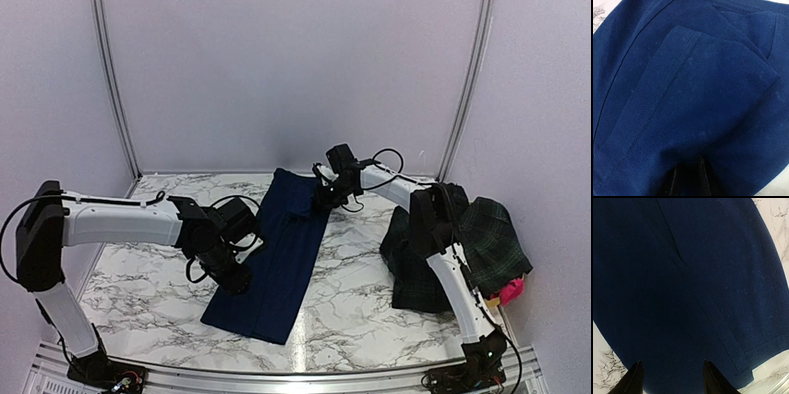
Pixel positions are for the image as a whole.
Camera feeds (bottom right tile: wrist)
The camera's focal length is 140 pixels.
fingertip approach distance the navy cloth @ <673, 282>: 6.2 cm
